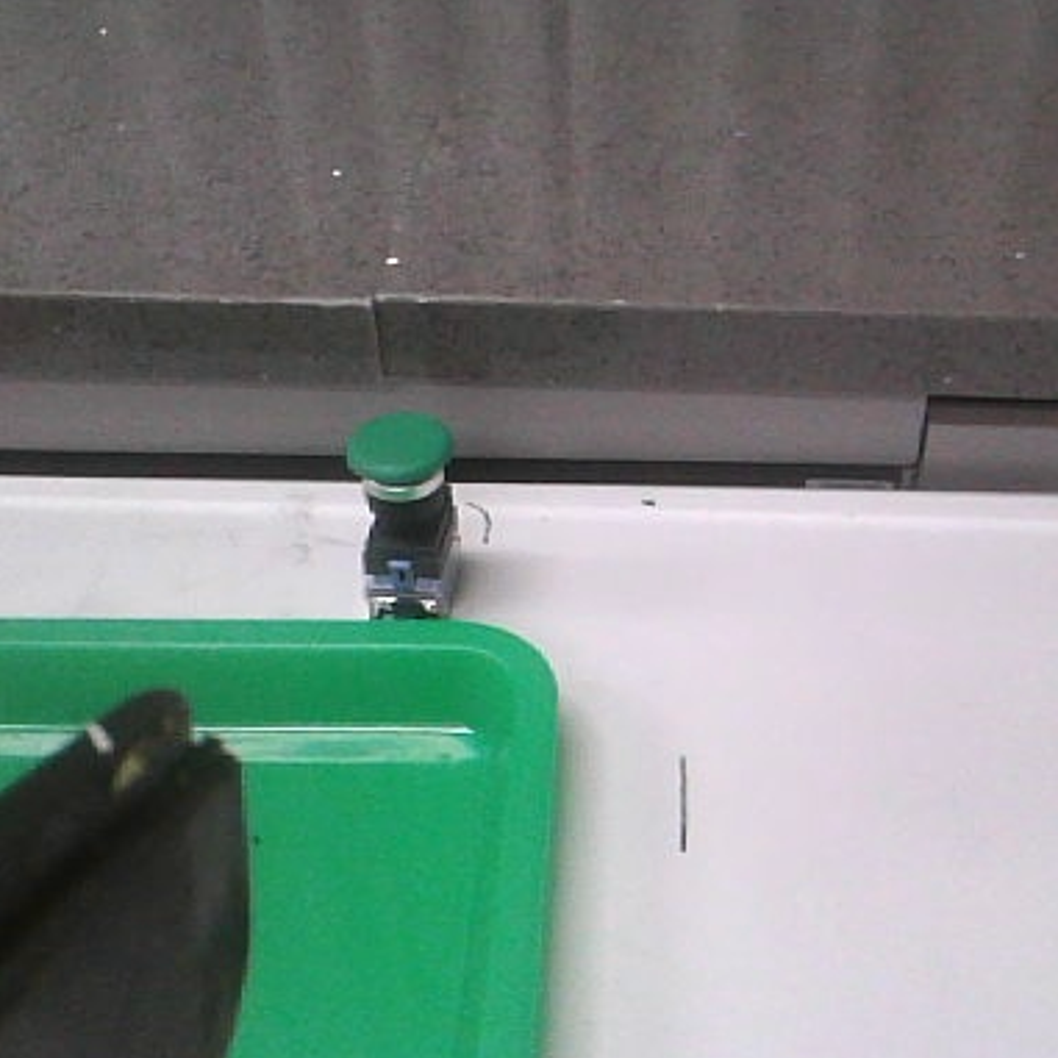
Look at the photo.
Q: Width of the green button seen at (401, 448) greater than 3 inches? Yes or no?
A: no
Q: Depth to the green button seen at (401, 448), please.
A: The depth is 19.1 inches.
